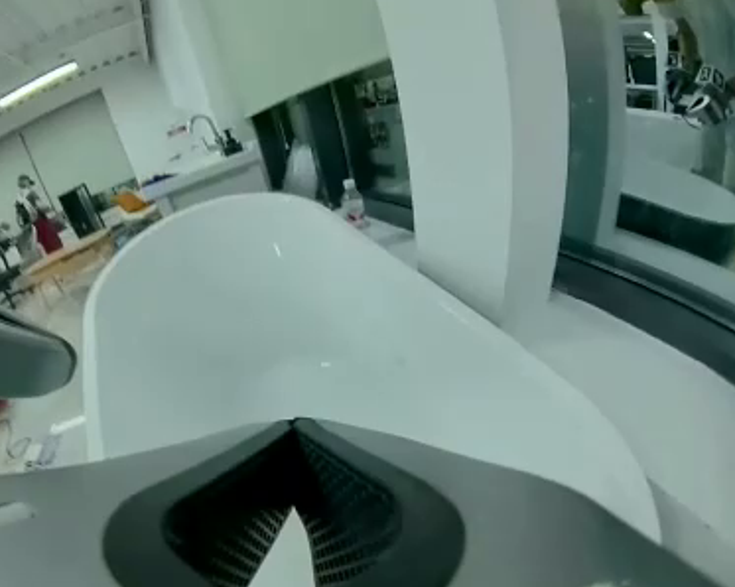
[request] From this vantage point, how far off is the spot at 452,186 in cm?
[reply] About 45.6 centimeters.
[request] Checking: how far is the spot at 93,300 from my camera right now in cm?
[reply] 56.6 centimeters.
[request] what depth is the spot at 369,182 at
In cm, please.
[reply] It's about 121.9 centimeters away.
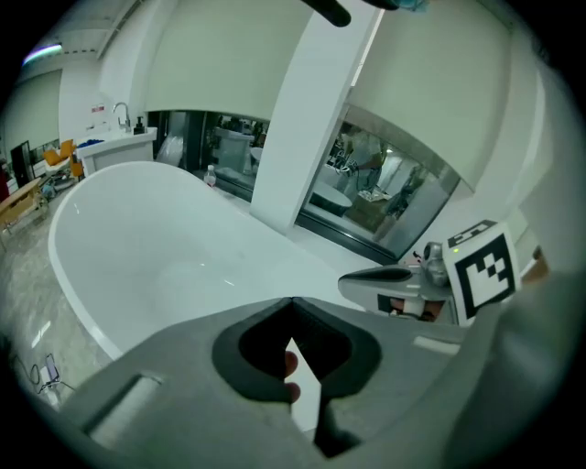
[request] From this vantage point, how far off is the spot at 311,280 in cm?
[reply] About 56.2 centimeters.
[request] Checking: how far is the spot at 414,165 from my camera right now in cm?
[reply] 55.4 centimeters.
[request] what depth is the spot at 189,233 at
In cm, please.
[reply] It's about 61.2 centimeters away.
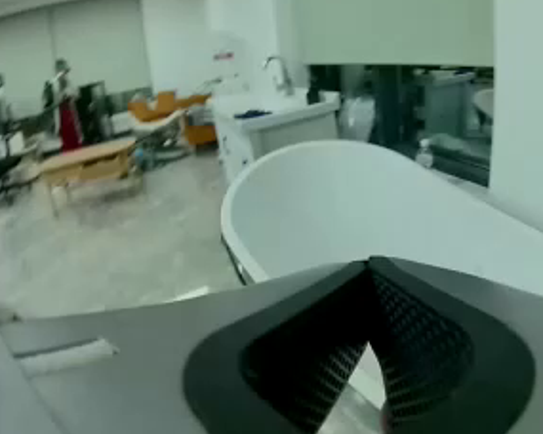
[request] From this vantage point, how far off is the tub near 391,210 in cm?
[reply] About 104.5 centimeters.
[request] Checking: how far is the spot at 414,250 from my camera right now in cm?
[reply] 103.2 centimeters.
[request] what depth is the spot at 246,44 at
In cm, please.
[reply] It's about 223.2 centimeters away.
